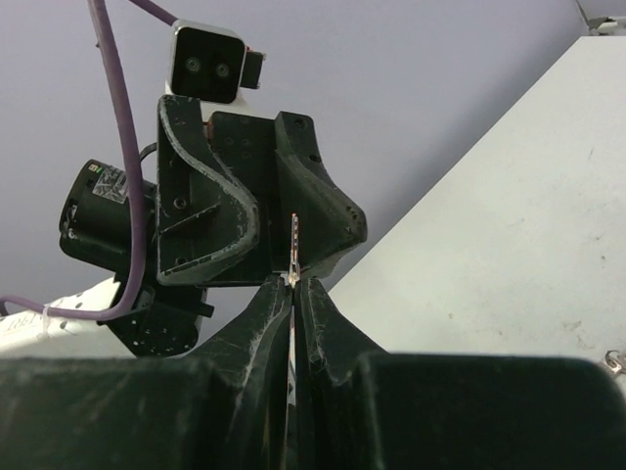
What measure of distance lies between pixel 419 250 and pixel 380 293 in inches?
3.45

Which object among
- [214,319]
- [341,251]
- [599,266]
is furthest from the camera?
[214,319]

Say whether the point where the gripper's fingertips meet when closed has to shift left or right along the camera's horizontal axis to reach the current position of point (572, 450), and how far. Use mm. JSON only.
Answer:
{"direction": "right", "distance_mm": 26}

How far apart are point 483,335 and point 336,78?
41.6cm

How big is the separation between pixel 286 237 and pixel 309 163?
4.1cm

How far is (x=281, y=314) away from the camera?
10.9cm

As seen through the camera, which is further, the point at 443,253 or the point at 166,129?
the point at 443,253

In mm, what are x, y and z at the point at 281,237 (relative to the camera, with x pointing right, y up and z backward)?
(-17, -1, -232)

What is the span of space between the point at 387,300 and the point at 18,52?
596 mm

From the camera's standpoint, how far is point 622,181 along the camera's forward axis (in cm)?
48.3

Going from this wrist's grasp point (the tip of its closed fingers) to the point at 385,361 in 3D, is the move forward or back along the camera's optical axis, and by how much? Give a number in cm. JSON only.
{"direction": "back", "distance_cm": 11.5}

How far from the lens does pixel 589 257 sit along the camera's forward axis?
45.7cm

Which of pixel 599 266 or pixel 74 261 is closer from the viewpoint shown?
pixel 599 266

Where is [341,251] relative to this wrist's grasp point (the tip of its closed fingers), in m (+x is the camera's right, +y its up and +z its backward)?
(0.019, 0.011, -0.026)

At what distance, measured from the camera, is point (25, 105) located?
0.546 meters

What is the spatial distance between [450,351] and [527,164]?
288 mm

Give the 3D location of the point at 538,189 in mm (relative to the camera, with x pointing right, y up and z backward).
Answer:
(294, 59, -559)

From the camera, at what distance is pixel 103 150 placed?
59.5cm

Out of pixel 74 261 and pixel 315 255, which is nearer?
pixel 315 255

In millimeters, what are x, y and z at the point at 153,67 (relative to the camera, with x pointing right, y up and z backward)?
(-218, 229, -570)

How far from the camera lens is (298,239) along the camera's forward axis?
209 millimetres

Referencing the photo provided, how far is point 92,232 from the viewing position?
0.913 feet

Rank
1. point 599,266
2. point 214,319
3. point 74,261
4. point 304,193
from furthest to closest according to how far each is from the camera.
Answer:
point 214,319
point 74,261
point 599,266
point 304,193

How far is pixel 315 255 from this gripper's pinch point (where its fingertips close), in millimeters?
45

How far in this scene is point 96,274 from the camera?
2.173ft

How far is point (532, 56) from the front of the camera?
0.716m

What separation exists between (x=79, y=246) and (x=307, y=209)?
0.607ft
